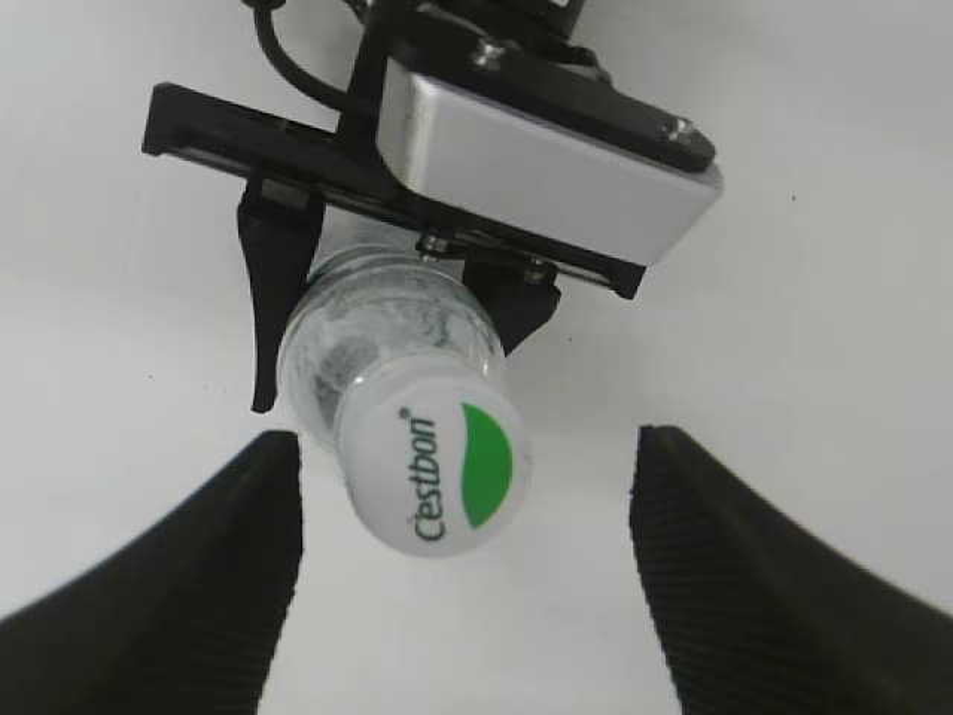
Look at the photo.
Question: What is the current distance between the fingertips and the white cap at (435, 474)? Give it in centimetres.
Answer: Close to 1.2 centimetres.

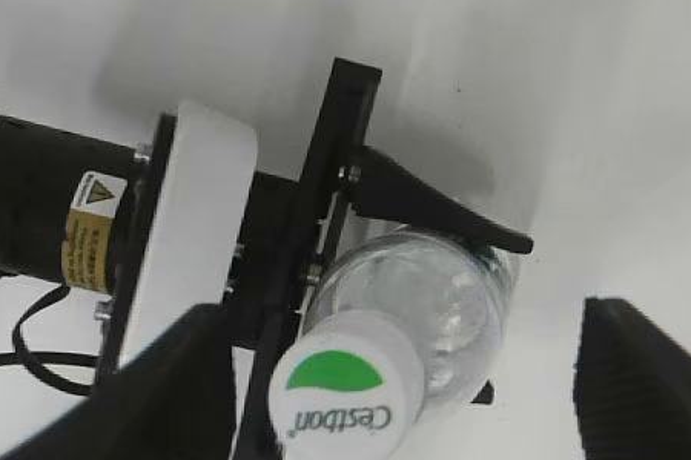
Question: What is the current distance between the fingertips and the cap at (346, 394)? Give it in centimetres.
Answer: Close to 3.3 centimetres.

